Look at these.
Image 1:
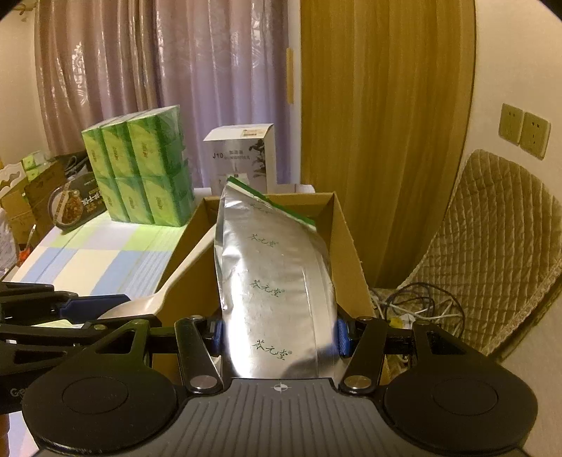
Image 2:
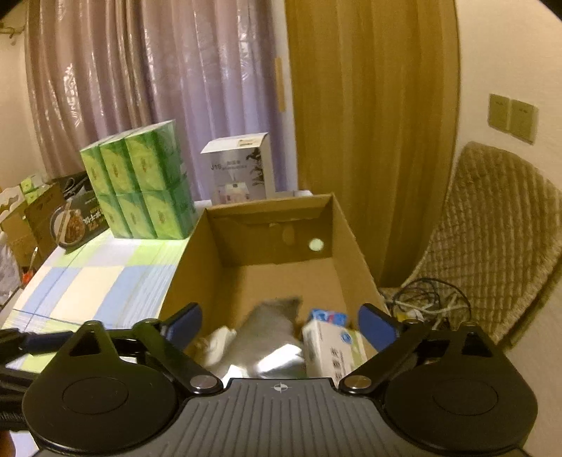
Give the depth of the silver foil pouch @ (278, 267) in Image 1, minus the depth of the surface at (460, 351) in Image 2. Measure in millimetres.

61

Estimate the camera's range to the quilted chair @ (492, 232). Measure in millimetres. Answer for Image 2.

465

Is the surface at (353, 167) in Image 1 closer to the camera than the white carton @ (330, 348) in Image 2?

no

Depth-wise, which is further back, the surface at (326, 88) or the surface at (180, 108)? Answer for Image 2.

surface at (180, 108)

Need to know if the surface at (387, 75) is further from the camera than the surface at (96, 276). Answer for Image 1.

yes

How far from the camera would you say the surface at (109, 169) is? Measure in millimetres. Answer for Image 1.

509

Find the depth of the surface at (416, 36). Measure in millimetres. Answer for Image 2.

466

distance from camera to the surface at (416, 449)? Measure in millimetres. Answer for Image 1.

34

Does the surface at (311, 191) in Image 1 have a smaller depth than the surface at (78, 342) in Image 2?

no

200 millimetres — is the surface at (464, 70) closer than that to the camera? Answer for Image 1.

no

